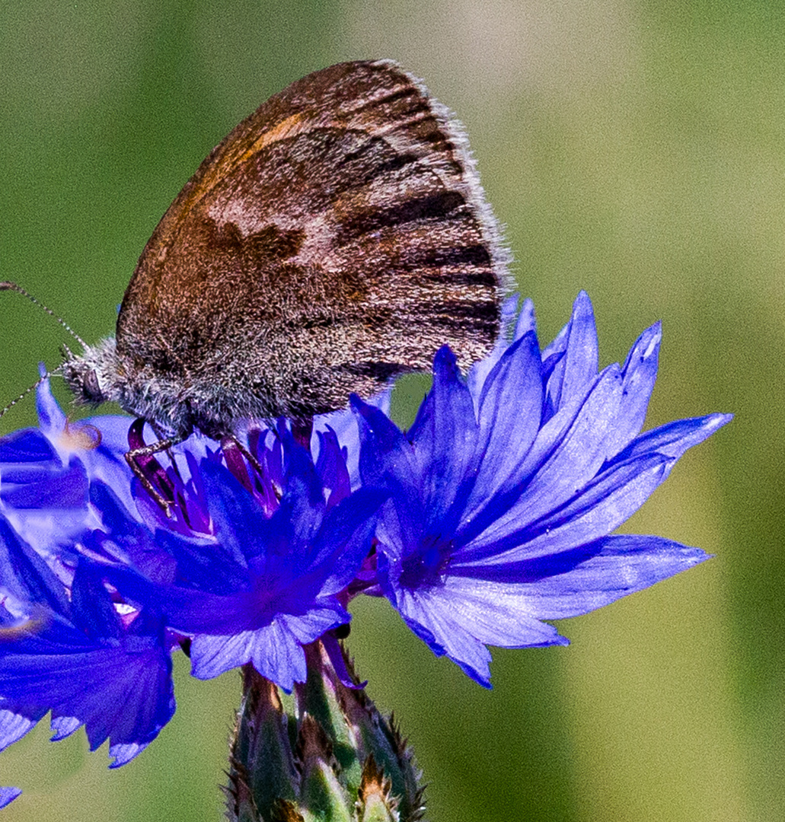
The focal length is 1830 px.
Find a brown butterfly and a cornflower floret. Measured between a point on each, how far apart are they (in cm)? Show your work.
Brown butterfly: at (307, 261), depth ≈ 8.2 cm
Cornflower floret: at (524, 490), depth ≈ 7.0 cm
Gap across the image ≈ 1.3 cm
Depth gap = 8.2 - 7.0 = 1.2 cm
Distance = √(gap across the image² + depth gap²) = √(1.3² + 1.2²) = 1.8 cm
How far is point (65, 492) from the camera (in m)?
0.079
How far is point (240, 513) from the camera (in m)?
0.065
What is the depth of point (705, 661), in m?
0.104
